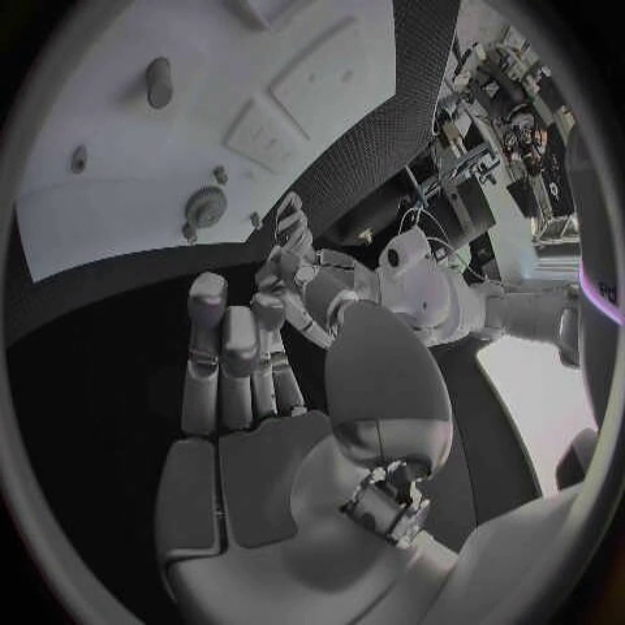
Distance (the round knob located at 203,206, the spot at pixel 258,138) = 9.6 centimetres
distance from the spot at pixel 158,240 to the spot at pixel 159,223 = 3.0 centimetres
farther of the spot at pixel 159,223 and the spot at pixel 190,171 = The spot at pixel 159,223
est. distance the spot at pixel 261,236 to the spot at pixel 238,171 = 21.2 centimetres
